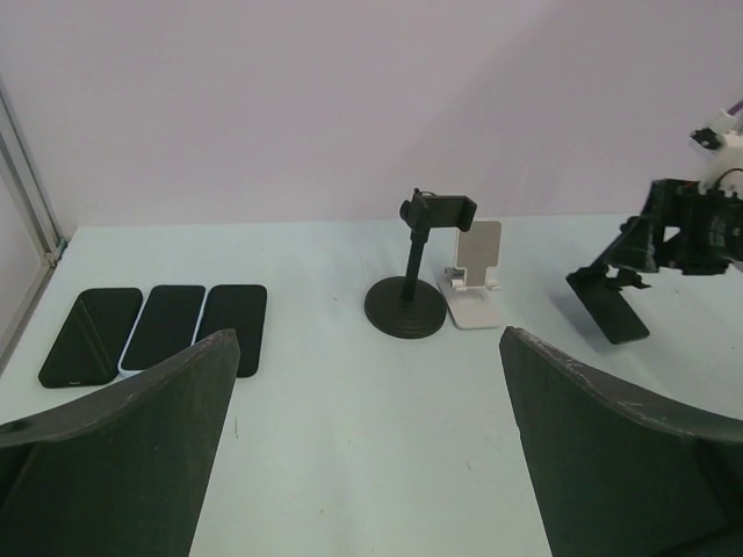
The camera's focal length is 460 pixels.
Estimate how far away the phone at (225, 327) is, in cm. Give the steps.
Actual size ≈ 7.4 cm
Opposite edges: (201, 324), (262, 332)
Apparent size = sqrt((262 - 201)^2 + (332 - 324)^2) = 62 px
Distance from the camera = focal length * actual size / apparent size = 460 * 7.4 / 62 = 54.9 cm
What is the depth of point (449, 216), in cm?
50.3
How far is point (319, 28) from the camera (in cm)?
58.8
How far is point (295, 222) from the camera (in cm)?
76.5
